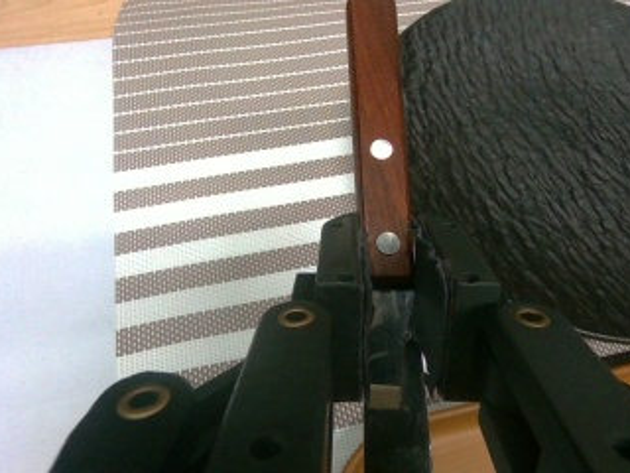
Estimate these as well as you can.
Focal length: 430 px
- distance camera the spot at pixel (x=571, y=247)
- 0.183 metres from the camera.
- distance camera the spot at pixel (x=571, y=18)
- 0.234 metres from the camera.
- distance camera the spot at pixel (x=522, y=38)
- 0.233 metres from the camera.
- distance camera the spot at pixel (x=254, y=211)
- 0.205 metres from the camera.
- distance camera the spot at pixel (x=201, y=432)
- 0.062 metres from the camera.
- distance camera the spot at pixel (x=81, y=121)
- 0.232 metres from the camera.
